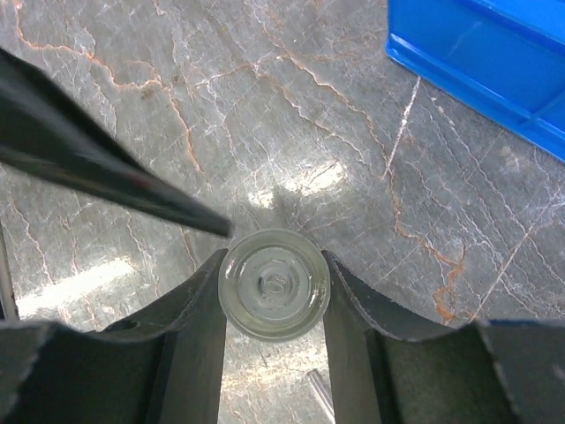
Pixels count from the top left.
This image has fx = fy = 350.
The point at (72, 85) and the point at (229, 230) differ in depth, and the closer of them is the point at (229, 230).
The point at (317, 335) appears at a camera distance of 9.4cm.
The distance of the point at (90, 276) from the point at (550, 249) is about 28.7cm.
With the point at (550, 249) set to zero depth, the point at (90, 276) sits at 7.8cm.
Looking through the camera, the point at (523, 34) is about 11.5cm away.
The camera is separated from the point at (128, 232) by 24.3cm.
